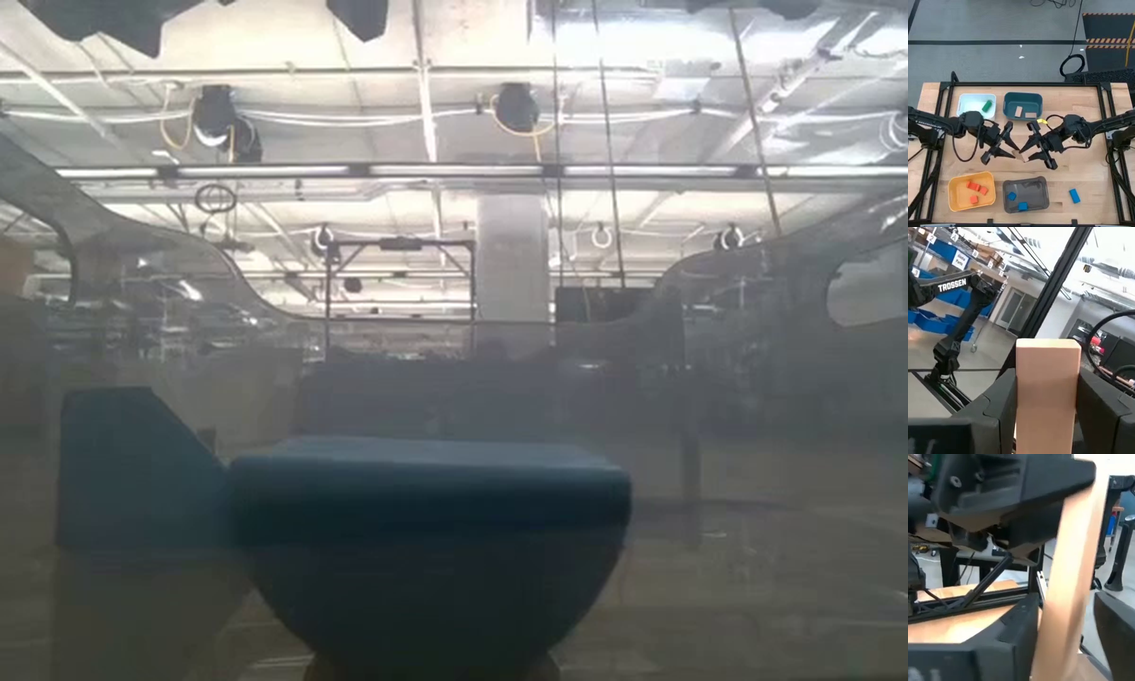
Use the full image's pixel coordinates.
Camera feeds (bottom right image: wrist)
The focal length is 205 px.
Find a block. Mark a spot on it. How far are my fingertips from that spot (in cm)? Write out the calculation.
Where the fingertips would meet: at (1064, 605), depth ≈ 11.0 cm
Block: at (1069, 562), depth ≈ 9.4 cm
Forward = object depth − fingertip depth = 9.4 − 11.0 = -1.6 cm
Right of the fingertips ≈ 0.1 cm
Down from the fingertips ≈ -2.3 cm
Distance = √(forward² + right² + down²) = √((-1.6)² + 0.1² + (-2.3)²) = 2.8 cm
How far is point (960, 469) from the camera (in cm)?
10.1
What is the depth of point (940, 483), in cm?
9.8
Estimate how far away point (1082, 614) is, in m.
0.10
